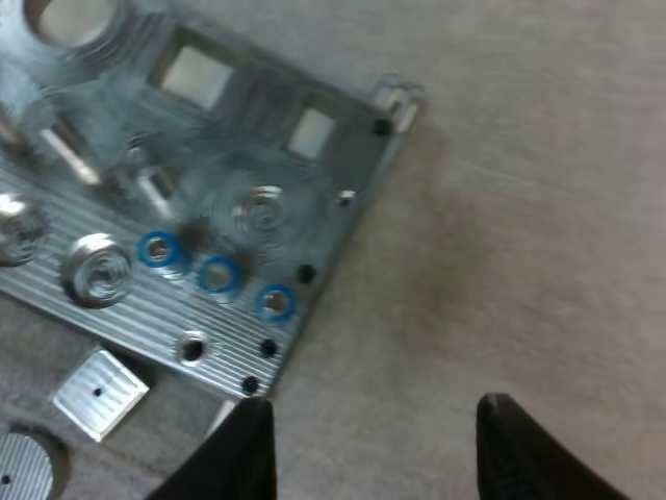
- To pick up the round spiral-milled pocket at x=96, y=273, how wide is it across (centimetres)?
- 3.6 centimetres.
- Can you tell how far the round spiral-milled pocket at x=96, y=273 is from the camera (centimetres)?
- 34.3 centimetres.
